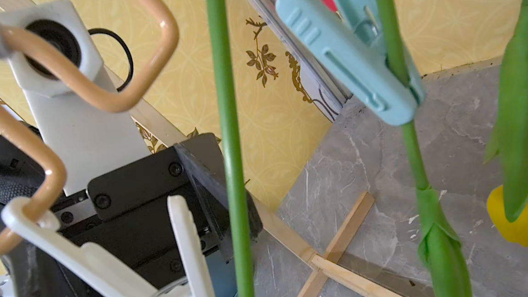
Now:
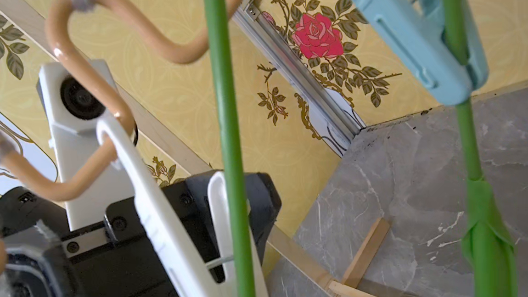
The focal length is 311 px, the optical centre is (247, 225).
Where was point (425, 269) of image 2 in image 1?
[404, 246]
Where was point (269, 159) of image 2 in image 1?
[258, 123]
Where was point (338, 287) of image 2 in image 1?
[320, 261]
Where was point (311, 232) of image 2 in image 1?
[298, 201]
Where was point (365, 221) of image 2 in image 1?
[351, 193]
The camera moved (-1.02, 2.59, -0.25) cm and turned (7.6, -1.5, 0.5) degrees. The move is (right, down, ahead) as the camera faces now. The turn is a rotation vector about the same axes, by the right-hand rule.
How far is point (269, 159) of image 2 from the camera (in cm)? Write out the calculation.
In image 1: (258, 123)
Lens distortion: small, but non-square pixels can throw off triangulation
Depth ≈ 76.1 cm
